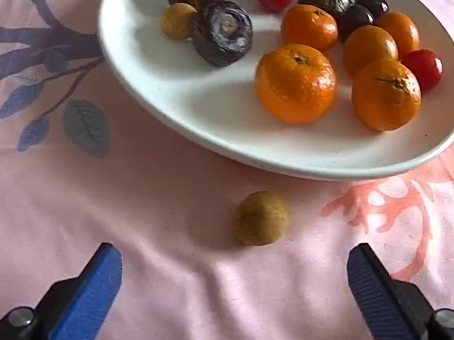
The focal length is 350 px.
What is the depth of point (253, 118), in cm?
19.4
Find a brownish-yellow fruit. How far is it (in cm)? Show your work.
Position in the image: (263, 217)
Edge pixels: (261, 191), (261, 245)
Apparent size = 245 - 191 = 54 px
Real size ~ 2.4 cm
Depth = focal length * real size / apparent size = 350 * 2.4 / 54 = 15.6 cm
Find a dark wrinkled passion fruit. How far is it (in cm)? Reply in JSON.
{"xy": [221, 28], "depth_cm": 19.8}
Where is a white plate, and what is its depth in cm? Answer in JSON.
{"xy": [212, 105], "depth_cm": 19.5}
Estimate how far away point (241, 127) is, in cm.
18.8
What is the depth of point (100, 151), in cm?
18.0
